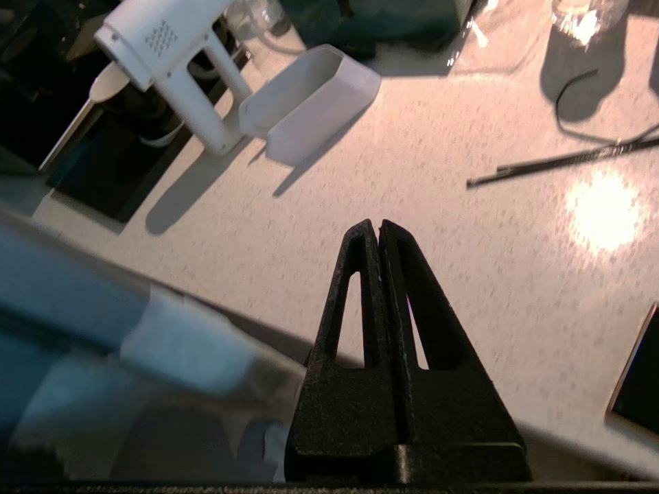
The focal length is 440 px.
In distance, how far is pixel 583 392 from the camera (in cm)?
30.2

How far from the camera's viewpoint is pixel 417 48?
58.0 cm

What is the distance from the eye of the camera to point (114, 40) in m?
0.487

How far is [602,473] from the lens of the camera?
0.280m

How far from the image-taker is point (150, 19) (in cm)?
48.7

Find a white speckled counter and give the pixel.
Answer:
[448,241]

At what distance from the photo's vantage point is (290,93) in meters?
0.569

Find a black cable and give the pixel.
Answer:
[585,154]

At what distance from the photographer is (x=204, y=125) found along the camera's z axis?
0.590m

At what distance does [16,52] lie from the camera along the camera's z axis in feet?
2.536

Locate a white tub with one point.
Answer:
(311, 102)
